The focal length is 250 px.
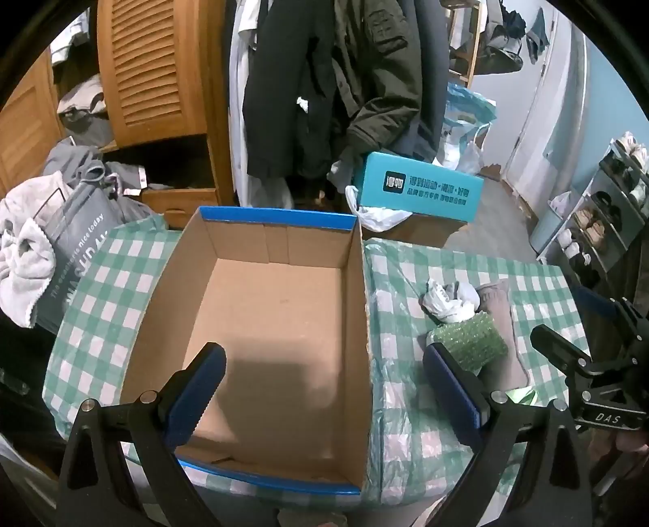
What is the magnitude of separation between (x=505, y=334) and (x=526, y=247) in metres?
1.217

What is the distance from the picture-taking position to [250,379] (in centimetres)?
28.6

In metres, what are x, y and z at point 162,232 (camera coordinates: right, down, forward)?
(-0.317, -0.080, 0.411)

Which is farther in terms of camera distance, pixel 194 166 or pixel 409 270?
pixel 194 166

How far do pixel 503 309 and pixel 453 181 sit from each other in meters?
0.372

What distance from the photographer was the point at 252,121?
19.33 inches

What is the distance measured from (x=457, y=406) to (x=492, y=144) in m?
2.001

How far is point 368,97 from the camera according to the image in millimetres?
513

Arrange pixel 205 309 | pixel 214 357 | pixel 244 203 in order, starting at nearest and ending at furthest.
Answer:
pixel 214 357 → pixel 205 309 → pixel 244 203

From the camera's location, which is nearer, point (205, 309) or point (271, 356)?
point (271, 356)

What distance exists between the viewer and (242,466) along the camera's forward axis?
0.593 ft

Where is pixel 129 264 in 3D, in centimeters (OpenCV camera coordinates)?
(-37.1, -1.8, 37.1)

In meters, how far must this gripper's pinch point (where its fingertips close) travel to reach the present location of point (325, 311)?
0.224

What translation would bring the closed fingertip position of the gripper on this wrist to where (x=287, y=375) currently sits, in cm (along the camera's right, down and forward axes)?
(-4.5, 9.4, 16.4)

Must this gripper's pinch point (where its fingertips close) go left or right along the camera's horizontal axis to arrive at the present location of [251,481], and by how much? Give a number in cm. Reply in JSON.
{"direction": "left", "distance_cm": 5.4}

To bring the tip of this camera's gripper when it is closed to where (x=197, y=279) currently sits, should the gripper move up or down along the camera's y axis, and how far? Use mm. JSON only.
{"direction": "up", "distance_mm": 26}

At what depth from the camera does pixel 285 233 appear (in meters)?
0.342

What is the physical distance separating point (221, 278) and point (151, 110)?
612 mm

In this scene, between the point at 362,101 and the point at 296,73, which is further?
the point at 362,101

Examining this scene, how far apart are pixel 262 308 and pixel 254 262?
86mm

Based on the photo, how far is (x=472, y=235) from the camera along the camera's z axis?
3.517 ft

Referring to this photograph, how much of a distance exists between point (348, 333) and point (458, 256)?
0.282 meters

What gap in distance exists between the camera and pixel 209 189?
0.742 meters

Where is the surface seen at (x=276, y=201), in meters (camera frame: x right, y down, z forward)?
(-0.166, -0.255, 0.839)

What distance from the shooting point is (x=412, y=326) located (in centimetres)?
34.6

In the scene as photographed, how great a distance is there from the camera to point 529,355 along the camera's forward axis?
33.3 centimetres

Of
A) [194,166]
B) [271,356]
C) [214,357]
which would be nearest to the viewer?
[214,357]
